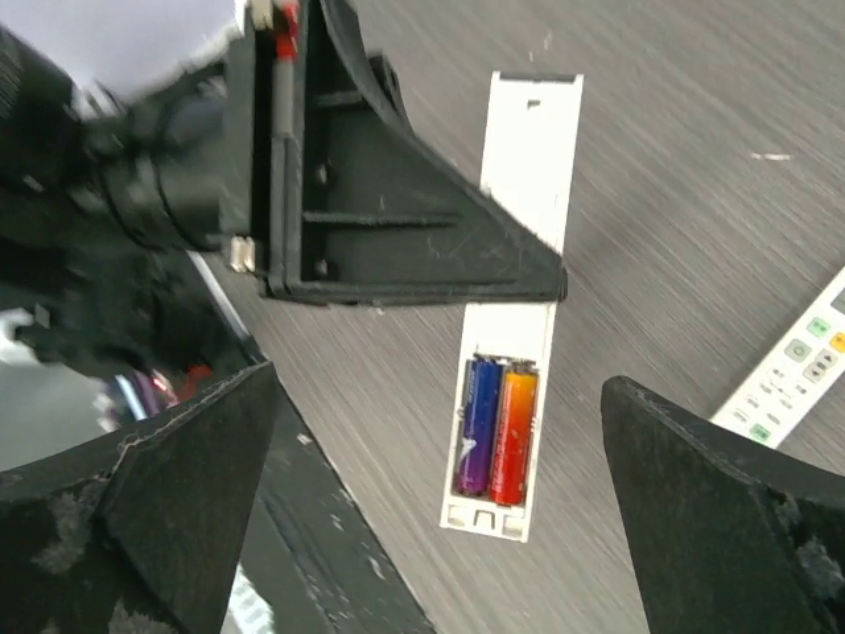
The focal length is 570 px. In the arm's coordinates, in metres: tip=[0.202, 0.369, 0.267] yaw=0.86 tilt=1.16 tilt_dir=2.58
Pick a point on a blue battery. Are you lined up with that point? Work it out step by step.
Blue battery: at (483, 370)
Where the gripper would land if it went straight down: (474, 399)
Gap right in the picture ~ 0.004 m
Gap up in the picture ~ 0.010 m
Picture right, in the arm's axes = (cos(yaw), sin(yaw)) = (cos(0.86), sin(0.86)) = (0.652, 0.758)
Picture up, in the arm's axes = (-sin(yaw), cos(yaw)) = (-0.758, 0.652)
Move = gap right * picture right + gap up * picture up = 0.004 * (0.652, 0.758) + 0.010 * (-0.758, 0.652) = (-0.005, 0.010) m
Goal = tip + move = (0.202, 0.369) + (-0.005, 0.010) = (0.197, 0.379) m
Length of the move = sqrt((-0.005)**2 + 0.010**2) = 0.011 m
Lined up (within 0.02 m)? 0.011 < 0.02, so yes
